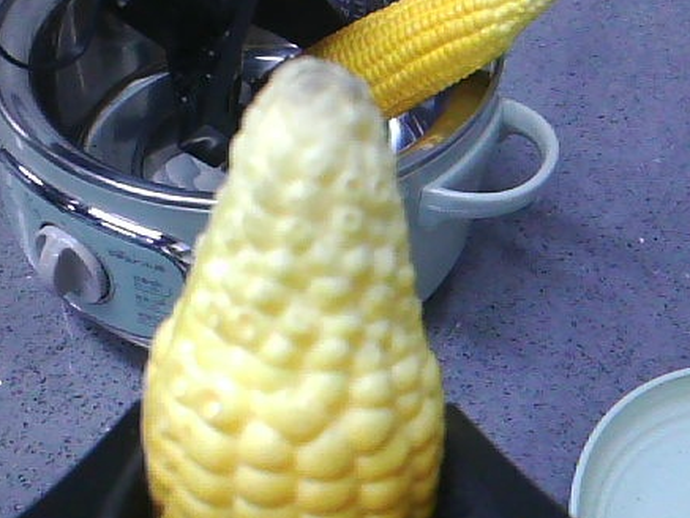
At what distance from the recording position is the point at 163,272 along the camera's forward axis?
30.8 cm

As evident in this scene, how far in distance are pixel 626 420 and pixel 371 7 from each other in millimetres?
244

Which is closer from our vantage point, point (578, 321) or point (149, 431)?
point (149, 431)

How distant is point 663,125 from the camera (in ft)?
1.72

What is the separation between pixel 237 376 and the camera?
0.287 feet

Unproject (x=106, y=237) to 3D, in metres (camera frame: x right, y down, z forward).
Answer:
(-0.093, -0.008, 0.302)

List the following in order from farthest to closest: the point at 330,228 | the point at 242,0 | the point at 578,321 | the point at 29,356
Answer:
the point at 578,321 > the point at 29,356 > the point at 242,0 > the point at 330,228

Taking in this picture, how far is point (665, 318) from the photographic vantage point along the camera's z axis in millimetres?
422

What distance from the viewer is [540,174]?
1.060 feet

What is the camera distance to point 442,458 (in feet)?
0.33

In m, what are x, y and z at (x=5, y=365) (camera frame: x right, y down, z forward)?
(-0.168, 0.053, 0.380)

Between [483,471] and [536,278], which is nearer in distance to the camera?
[483,471]

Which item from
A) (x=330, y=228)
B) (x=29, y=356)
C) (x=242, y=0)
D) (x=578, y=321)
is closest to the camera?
(x=330, y=228)

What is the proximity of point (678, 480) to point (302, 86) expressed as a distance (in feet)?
1.11

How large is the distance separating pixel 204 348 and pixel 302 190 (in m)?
0.02

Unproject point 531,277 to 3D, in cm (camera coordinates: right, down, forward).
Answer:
(10.1, 1.0, 43.5)

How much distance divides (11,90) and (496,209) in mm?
209

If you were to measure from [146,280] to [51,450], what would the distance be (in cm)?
10.4

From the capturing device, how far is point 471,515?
0.292 feet

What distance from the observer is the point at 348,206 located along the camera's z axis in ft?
0.28

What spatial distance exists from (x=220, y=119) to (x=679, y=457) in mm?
256

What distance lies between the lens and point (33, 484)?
0.34 m

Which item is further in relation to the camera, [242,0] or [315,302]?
[242,0]
